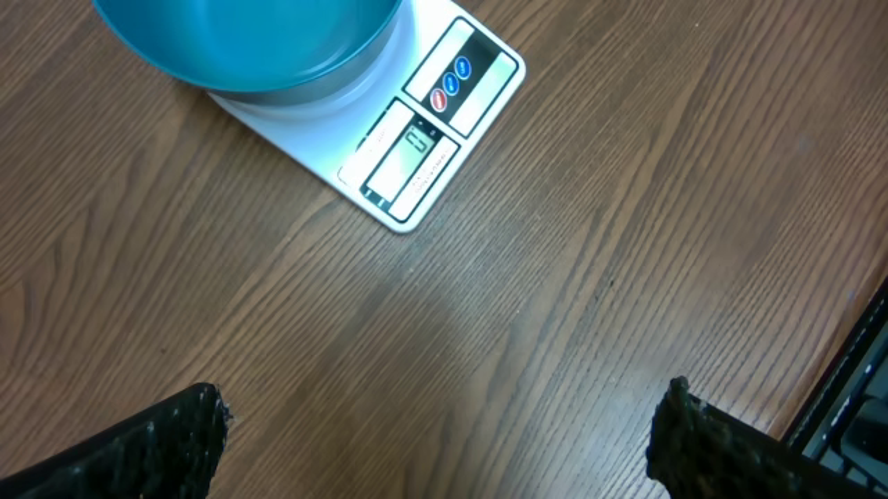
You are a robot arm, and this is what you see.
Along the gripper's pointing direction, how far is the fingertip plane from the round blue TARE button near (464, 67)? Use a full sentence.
The forward distance from the fingertips along the tool axis to the round blue TARE button near (464, 67) is 262 mm.
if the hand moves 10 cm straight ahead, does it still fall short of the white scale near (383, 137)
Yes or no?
Yes.
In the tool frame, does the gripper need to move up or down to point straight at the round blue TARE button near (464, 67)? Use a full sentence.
To aim directly at the round blue TARE button near (464, 67), the end effector must shift, in its own frame, up.
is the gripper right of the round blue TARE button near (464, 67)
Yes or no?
No.
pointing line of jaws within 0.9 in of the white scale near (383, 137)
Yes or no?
No.
